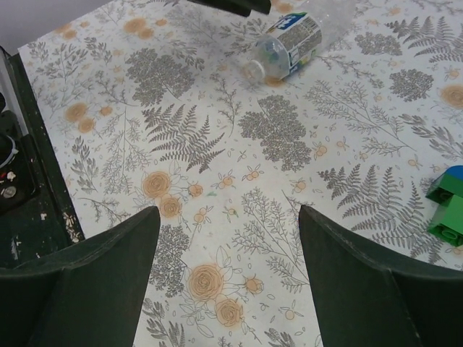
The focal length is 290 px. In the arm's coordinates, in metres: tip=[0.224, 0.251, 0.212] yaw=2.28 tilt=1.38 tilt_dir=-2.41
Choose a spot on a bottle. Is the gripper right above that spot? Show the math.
Bottle: pixel (306, 32)
Going straight down, the gripper lands at: (255, 277)
Gap right in the image ~ 0.089 m
Gap up in the image ~ 0.322 m
Image right, in the arm's axes = (cos(yaw), sin(yaw)) = (cos(2.28), sin(2.28)) = (-0.651, 0.759)
Image up, in the arm's axes = (-sin(yaw), cos(yaw)) = (-0.759, -0.651)
Move = gap right * image right + gap up * image up = 0.089 * (-0.651, 0.759) + 0.322 * (-0.759, -0.651) = (-0.302, -0.142) m
New position = tip + move = (0.224, 0.251) + (-0.302, -0.142) = (-0.078, 0.109) m
Length of the move = sqrt((-0.302)**2 + (-0.142)**2) = 0.334 m
Lined up (within 0.02 m)? 0.334 >= 0.02, so no
